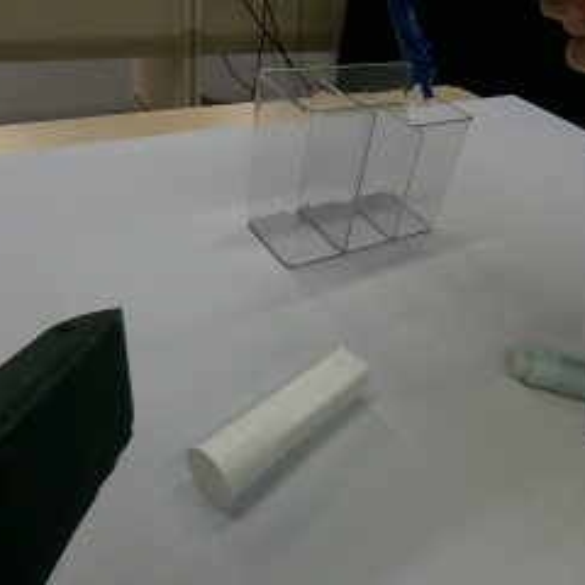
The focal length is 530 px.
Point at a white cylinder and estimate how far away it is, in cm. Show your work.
Pixel: (283, 422)
Edges: (201, 491), (350, 354)
Size in pixels = sqrt((350 - 201)^2 + (491 - 354)^2) = 202 px
Real size: about 8.9 cm
Depth = focal length * real size / size in pixels = 530 * 8.9 / 202 = 23.4 cm
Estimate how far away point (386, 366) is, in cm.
27.7
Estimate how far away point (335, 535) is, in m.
0.204
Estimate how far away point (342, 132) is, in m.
0.282
